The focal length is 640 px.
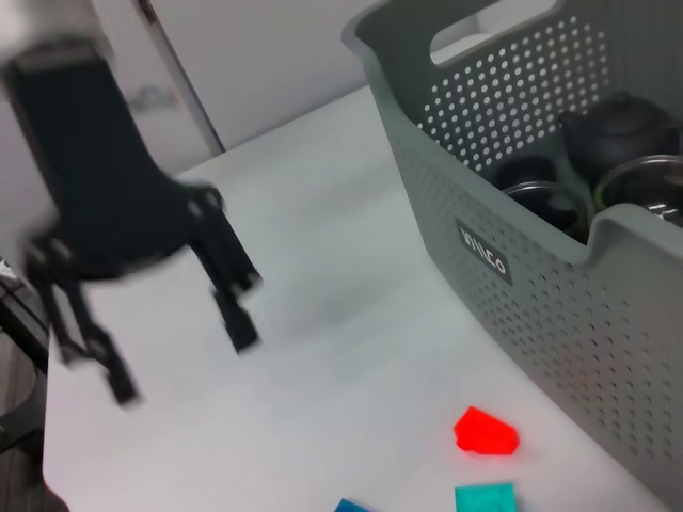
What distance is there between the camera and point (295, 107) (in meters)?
0.819

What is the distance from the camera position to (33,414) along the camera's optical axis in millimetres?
1522

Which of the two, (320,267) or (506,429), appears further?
(320,267)

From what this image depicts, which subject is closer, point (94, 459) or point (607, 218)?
point (607, 218)

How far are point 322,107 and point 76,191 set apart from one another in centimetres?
50.6

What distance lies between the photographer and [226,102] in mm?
789

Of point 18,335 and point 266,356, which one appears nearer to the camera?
point 266,356

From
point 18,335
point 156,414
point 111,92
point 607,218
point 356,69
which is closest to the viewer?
point 607,218

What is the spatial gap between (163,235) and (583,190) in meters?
0.332

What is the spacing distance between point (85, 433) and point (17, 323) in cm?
101.8

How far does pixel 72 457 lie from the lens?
0.492 m

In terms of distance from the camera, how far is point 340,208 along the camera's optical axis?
62.0 cm

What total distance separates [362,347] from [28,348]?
1185 mm

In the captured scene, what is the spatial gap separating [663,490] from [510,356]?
0.402ft

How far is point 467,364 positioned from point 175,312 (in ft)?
0.925

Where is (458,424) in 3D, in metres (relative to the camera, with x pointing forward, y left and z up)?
(0.383, -0.065, -0.097)

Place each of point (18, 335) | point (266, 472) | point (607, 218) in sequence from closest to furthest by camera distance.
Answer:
point (607, 218) → point (266, 472) → point (18, 335)

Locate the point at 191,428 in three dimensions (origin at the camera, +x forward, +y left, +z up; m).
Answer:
(0.471, 0.113, -0.122)

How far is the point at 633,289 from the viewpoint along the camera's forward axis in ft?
0.782

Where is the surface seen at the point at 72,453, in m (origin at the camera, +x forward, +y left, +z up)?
(0.494, 0.208, -0.147)

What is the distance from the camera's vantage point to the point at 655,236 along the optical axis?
0.201 meters

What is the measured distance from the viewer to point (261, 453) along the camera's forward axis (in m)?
0.431

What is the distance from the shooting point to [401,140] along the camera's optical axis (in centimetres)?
41.4
